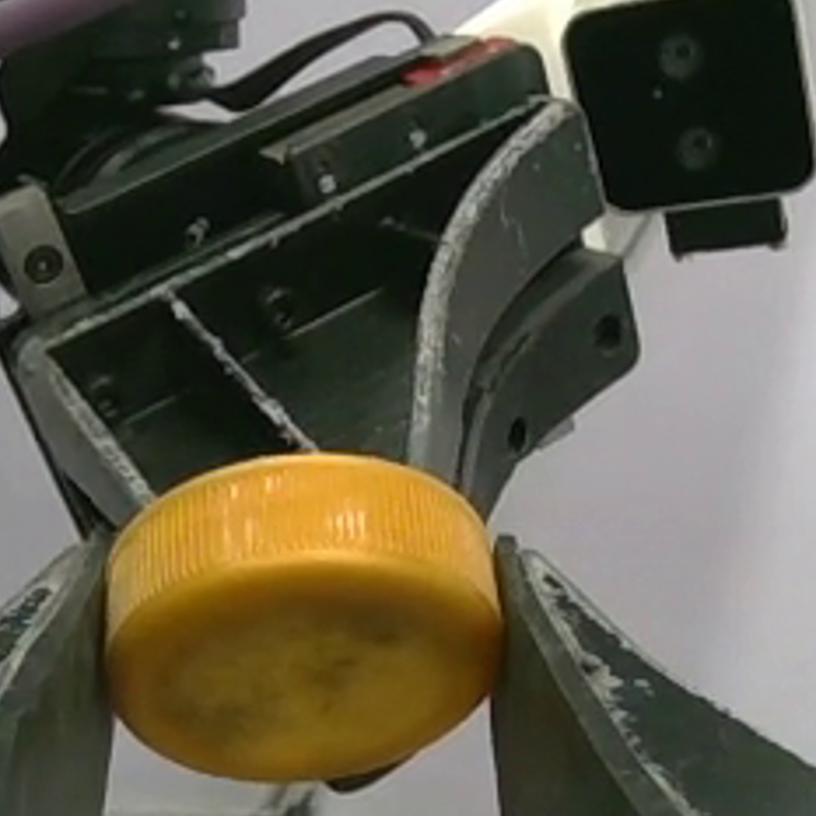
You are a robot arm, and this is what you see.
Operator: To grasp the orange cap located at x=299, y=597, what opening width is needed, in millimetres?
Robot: Approx. 35 mm.
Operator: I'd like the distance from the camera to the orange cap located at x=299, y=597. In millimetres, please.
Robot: Approx. 118 mm.
